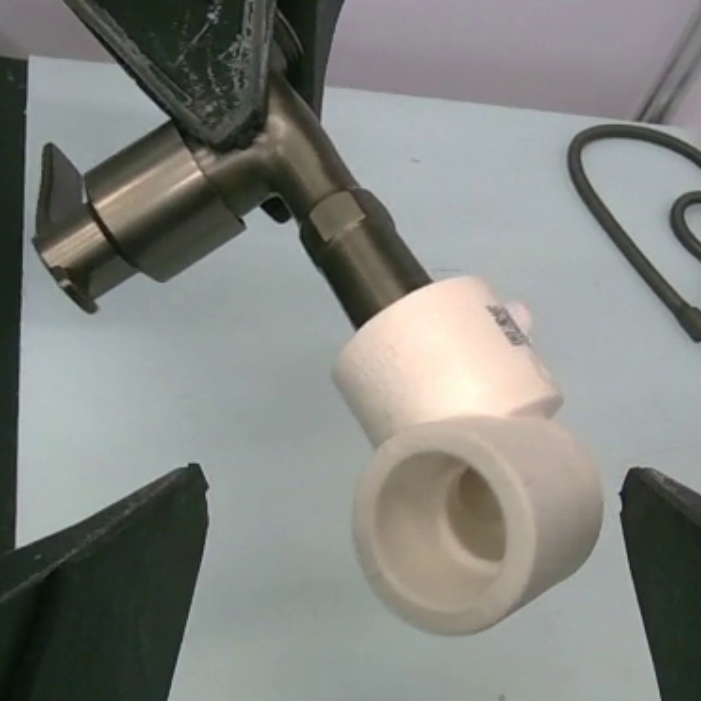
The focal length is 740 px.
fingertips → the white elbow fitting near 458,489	2.3 cm
